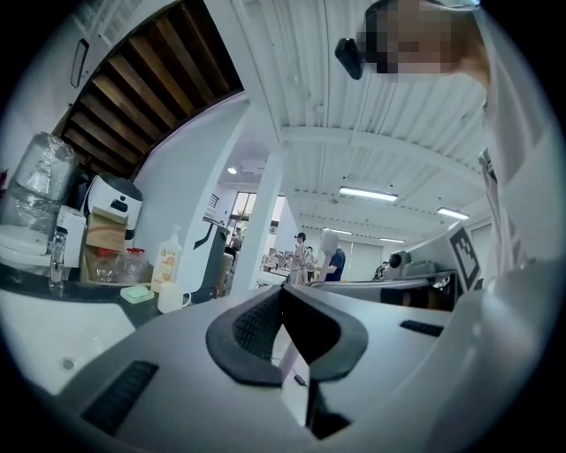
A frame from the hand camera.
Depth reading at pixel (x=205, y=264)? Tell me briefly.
I'd say 4.2 ft.
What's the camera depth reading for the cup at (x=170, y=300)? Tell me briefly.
The camera is 1.1 ft from the cup at (x=170, y=300).
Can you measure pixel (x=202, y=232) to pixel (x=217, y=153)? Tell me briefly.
Roughly 2.6 ft in a straight line.
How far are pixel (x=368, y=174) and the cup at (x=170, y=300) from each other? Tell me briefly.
I'd say 9.7 ft.
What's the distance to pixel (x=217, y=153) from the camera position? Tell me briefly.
About 3.3 ft from the camera.
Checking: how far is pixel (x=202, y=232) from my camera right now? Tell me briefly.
Estimated at 4.1 ft.
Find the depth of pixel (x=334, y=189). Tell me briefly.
9.7 ft or so.
